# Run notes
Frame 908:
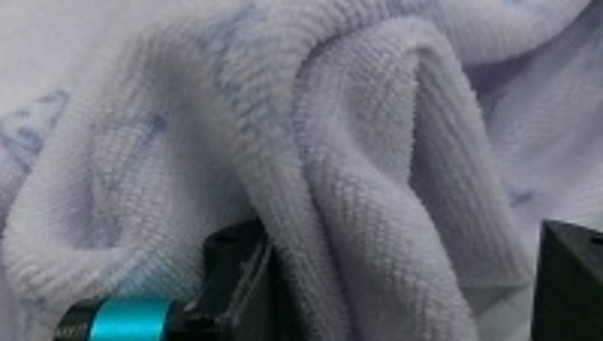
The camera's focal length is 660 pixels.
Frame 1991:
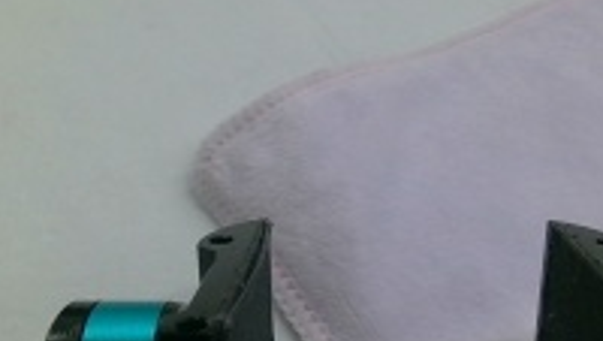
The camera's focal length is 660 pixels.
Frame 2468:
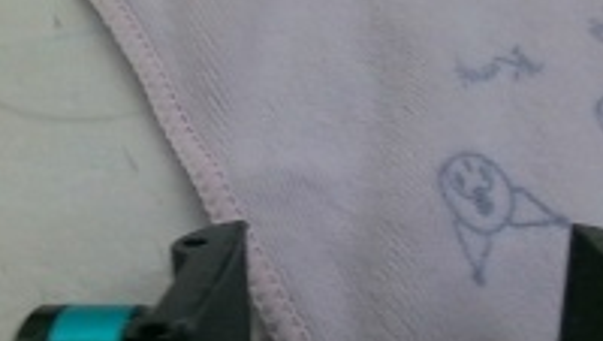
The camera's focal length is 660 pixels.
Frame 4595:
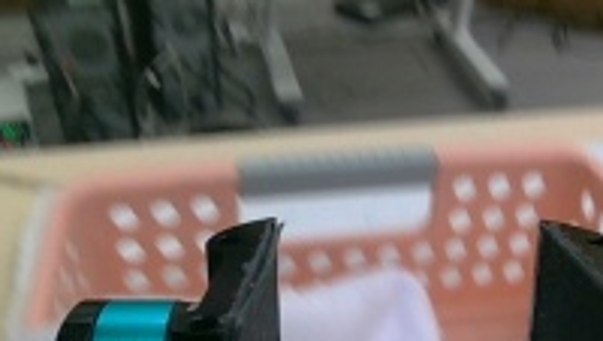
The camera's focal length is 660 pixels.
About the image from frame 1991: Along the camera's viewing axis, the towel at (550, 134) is 6.7 inches out.
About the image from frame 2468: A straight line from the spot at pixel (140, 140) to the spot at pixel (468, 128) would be 2.7 inches long.
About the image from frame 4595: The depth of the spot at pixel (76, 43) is 57.7 inches.
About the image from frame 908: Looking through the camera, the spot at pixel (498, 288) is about 4.6 inches away.
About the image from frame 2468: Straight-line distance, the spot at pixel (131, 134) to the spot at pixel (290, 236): 1.4 inches.
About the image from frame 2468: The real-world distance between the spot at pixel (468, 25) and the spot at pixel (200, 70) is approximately 2.7 inches.
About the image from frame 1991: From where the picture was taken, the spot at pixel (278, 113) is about 5.9 inches away.
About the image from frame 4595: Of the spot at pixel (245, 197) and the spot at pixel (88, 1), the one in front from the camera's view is the spot at pixel (245, 197).
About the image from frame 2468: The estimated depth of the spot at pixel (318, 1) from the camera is 6.4 inches.
